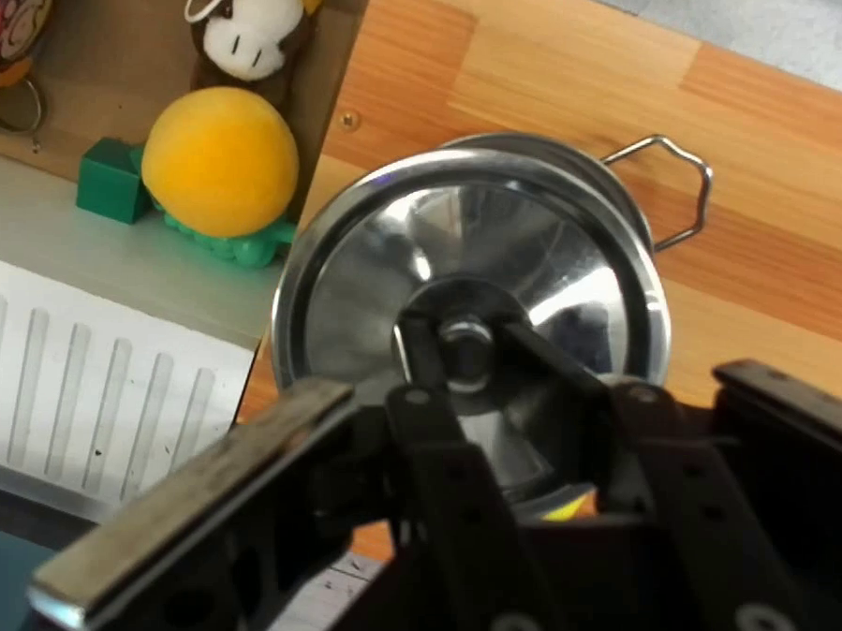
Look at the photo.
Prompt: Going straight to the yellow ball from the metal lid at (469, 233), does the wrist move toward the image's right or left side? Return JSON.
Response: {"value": "left"}

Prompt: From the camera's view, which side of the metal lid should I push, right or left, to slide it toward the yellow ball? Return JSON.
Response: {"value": "right"}

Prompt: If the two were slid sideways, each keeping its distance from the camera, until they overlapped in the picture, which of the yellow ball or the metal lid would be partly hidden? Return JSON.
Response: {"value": "the yellow ball"}

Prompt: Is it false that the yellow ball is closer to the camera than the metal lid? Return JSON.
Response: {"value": "yes"}

